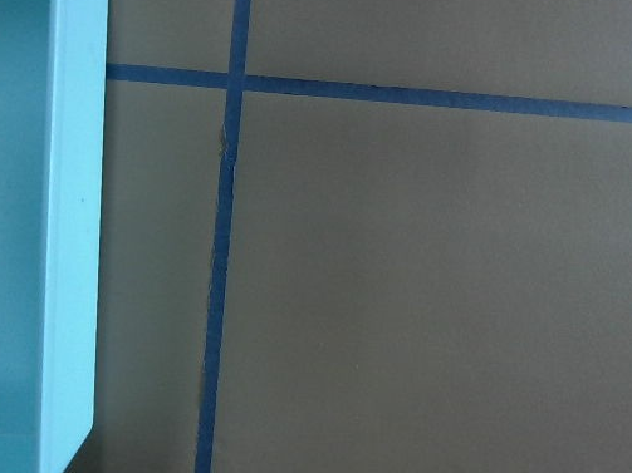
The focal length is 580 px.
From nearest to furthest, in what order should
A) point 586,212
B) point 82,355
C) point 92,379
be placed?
point 82,355, point 92,379, point 586,212

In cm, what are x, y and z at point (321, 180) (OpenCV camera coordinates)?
(0.3, -3.6, 37.0)

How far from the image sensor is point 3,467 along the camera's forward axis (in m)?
0.317

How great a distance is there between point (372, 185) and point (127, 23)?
0.186 m

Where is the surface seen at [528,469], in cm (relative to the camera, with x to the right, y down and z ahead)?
(13.6, 15.0, 37.8)

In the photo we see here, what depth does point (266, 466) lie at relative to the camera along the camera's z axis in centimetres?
36.7

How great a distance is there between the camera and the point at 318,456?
37.0cm

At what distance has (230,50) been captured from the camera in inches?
14.45

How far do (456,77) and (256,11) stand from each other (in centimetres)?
13.4

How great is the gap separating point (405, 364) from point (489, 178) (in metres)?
0.131

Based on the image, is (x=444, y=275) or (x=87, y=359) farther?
(x=444, y=275)

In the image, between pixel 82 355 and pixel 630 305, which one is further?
pixel 630 305

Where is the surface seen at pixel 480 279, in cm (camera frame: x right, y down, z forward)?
(10.5, 2.7, 37.7)

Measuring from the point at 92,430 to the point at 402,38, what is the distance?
318 millimetres

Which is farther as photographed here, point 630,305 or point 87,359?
point 630,305

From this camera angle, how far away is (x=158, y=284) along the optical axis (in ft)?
1.193

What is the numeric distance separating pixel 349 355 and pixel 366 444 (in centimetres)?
5.8

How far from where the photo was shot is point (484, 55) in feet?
1.238

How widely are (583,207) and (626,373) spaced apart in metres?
0.111

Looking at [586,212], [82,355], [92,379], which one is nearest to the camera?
[82,355]

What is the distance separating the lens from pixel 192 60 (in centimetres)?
36.5

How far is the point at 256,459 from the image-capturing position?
1.204ft

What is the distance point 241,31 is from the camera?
0.368m
